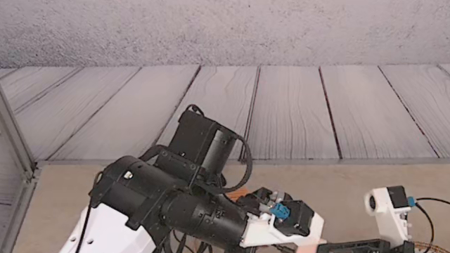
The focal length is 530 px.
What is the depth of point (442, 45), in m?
1.043
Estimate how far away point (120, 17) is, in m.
1.002
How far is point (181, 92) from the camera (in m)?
1.124
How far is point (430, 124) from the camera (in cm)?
119.4
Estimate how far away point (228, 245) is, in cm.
59.6
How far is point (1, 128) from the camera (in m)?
1.155
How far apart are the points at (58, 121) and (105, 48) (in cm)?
23.2
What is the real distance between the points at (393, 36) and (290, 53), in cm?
20.0
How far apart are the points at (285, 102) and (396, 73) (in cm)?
23.6
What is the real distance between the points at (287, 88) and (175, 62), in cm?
23.8
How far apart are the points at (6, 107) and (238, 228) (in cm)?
77.7
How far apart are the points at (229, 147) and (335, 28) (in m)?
0.543
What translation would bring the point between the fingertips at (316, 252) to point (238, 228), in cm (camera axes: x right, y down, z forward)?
-9.3, -3.2, -5.2
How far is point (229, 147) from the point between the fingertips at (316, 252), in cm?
16.9
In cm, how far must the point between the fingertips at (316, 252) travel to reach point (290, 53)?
54.4
